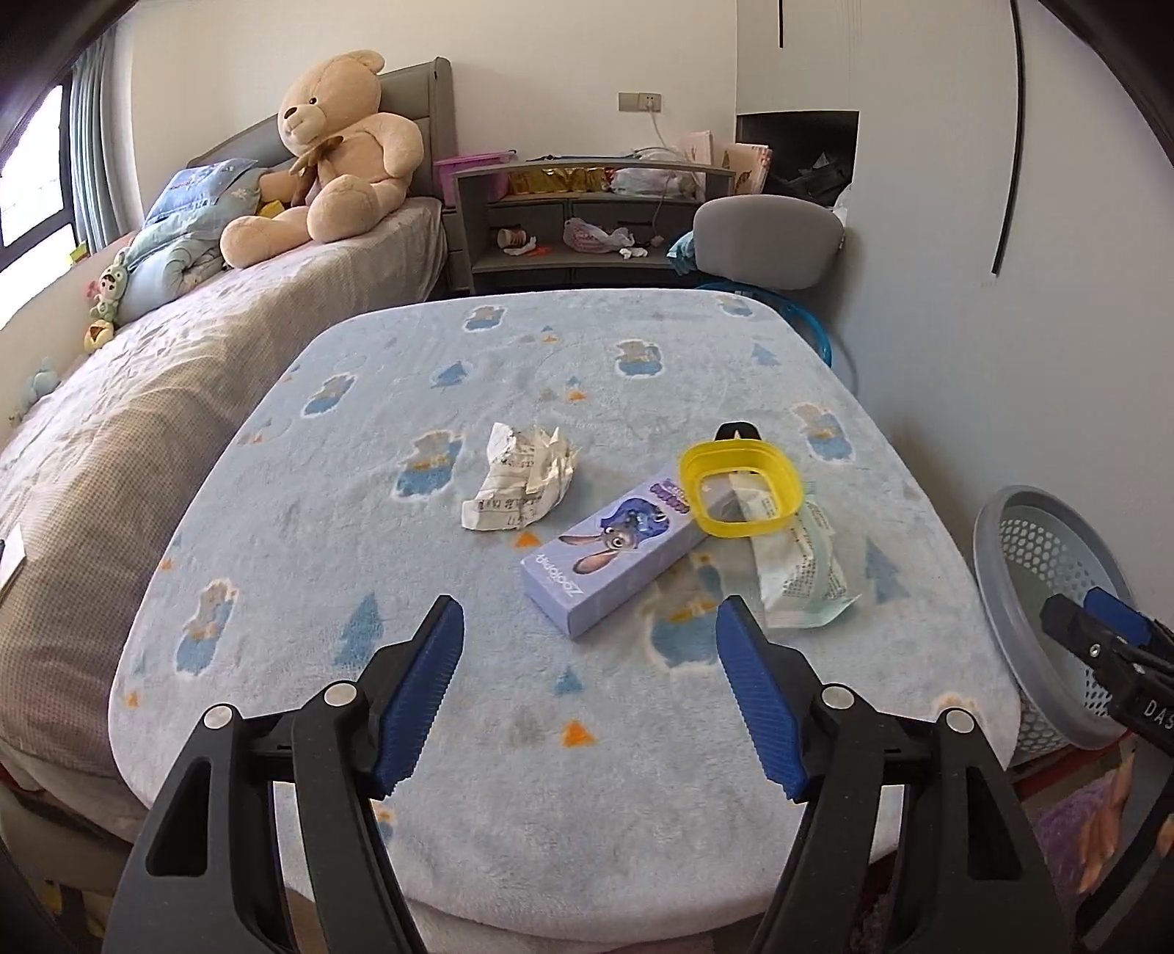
physical length of the paper wrapper @ [532, 465] ... 73 mm.
3D dist the paper wrapper @ [532, 465] to the small purple box @ [593, 568] ... 94 mm.
the paper wrapper @ [532, 465] est. width ... 51 mm.
